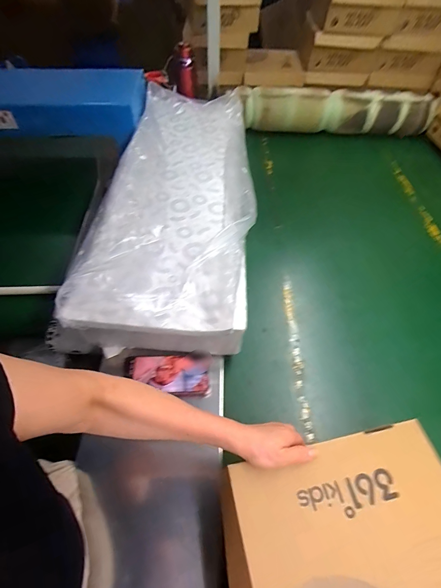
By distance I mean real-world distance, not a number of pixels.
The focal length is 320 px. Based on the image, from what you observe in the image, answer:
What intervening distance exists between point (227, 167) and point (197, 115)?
1.108 ft

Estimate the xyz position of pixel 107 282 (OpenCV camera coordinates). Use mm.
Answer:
(-194, -21, 550)

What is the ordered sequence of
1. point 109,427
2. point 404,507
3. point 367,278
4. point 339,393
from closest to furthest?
point 109,427 → point 404,507 → point 339,393 → point 367,278

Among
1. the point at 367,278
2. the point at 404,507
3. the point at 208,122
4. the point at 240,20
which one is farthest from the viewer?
the point at 240,20

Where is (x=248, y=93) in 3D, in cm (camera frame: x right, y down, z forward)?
(10.0, -72.6, 115.3)

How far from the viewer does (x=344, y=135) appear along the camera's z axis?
4.077 ft

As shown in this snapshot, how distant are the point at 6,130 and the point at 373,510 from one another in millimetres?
1333

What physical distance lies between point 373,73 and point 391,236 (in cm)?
75.6

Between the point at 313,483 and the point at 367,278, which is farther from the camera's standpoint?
the point at 367,278

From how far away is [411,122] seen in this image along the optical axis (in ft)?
3.960

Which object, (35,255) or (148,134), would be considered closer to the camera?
(148,134)

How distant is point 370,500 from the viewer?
1.372ft

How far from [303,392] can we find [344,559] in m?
0.275

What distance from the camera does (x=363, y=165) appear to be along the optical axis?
3.736 ft

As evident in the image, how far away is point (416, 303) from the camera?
787 millimetres

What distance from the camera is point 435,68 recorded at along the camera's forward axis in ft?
3.991

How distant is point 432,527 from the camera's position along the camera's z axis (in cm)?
40.5

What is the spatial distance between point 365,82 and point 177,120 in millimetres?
801

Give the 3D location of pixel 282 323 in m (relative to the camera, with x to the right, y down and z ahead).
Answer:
(0.138, 0.065, 0.713)

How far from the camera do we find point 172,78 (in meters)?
1.100

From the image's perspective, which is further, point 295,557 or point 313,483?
point 313,483

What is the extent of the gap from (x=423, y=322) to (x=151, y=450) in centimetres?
66.8

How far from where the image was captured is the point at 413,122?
3.961ft
